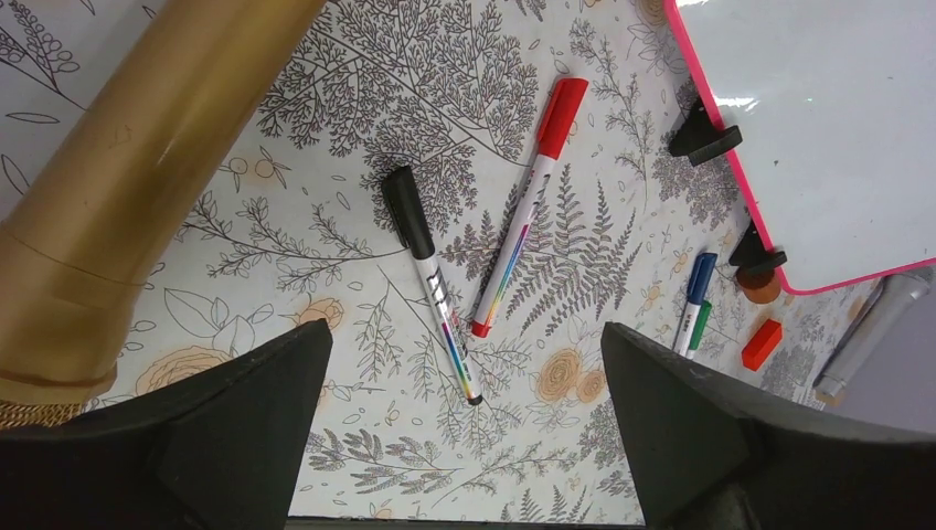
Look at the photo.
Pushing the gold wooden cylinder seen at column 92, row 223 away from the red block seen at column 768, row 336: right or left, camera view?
Left.
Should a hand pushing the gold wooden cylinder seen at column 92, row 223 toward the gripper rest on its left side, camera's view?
Yes.
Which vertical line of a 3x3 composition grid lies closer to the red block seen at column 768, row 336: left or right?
Right.
